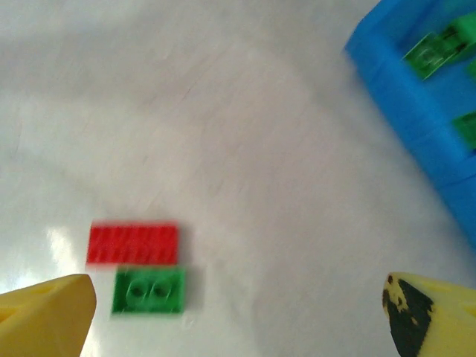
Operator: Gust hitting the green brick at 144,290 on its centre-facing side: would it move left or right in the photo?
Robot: left
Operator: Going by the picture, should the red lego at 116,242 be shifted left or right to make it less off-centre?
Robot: right
